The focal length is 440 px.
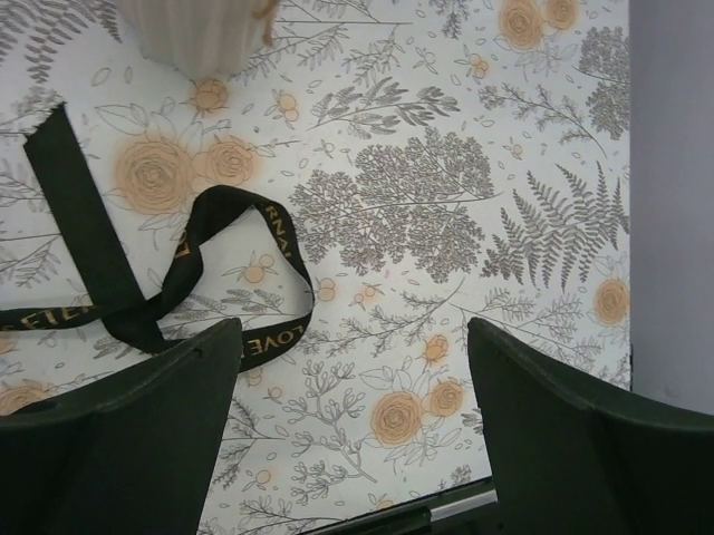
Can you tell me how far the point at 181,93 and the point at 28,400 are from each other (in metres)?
0.186

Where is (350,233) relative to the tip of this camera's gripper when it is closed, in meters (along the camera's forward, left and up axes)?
(0.138, 0.003, 0.045)

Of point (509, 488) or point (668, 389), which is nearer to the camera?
point (509, 488)

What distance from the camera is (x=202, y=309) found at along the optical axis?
0.844 feet

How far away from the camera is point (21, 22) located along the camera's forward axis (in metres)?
0.218

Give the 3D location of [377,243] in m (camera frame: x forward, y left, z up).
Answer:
(0.294, -0.014, 0.019)

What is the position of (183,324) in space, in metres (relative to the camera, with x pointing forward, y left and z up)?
(0.254, 0.101, -0.031)

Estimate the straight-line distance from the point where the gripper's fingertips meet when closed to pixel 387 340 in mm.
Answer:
157

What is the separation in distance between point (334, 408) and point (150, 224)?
162 mm

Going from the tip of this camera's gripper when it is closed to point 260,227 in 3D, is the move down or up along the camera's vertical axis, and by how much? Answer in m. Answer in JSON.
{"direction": "up", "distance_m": 0.046}

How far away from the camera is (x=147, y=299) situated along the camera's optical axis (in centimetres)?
24.6

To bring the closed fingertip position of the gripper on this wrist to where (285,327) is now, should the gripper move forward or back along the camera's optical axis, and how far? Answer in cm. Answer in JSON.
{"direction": "forward", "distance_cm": 12.3}

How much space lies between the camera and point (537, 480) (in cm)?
9.2

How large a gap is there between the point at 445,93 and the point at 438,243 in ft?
0.345

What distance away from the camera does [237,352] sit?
0.472 feet

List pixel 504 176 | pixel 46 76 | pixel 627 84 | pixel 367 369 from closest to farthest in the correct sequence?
1. pixel 46 76
2. pixel 367 369
3. pixel 504 176
4. pixel 627 84

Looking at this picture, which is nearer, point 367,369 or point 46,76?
point 46,76

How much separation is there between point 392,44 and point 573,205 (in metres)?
0.192

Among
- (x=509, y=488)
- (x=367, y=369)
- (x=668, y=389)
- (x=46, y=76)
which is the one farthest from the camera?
(x=668, y=389)

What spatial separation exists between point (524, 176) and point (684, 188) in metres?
0.149

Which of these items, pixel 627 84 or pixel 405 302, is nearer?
pixel 405 302

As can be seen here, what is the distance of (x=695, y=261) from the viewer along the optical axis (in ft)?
1.189

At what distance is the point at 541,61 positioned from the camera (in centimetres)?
33.3

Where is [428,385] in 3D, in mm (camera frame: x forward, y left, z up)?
(316, -52, -81)

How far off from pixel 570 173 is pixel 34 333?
1.246 feet

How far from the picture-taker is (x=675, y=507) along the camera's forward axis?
0.056 m

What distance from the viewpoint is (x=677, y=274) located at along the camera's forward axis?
1.236ft
